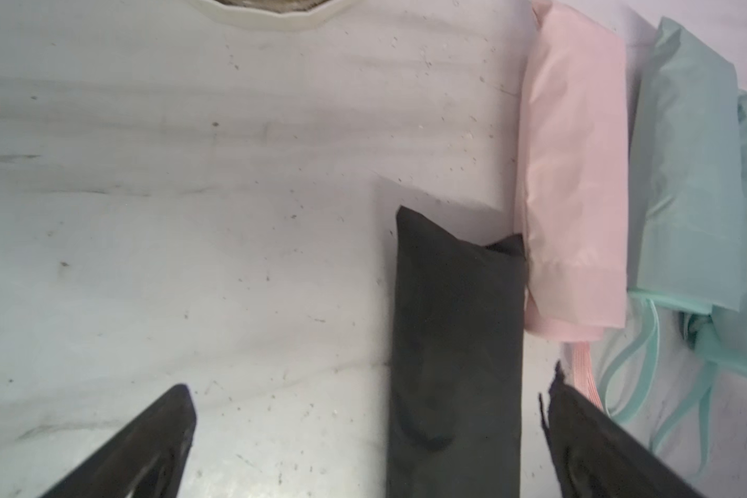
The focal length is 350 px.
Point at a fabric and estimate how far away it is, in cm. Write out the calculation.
Pixel: (459, 283)
Edge pixels: (391, 366), (521, 371)
Size in pixels = √((521 − 391)² + (371 − 366)²) = 130 px
Physical size ≈ 6.4 cm
Depth = focal length × physical size / size in pixels = 350 × 6.4 / 130 = 17.2 cm
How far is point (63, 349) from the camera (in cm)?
14.9
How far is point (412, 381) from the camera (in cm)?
16.7
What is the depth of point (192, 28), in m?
0.18
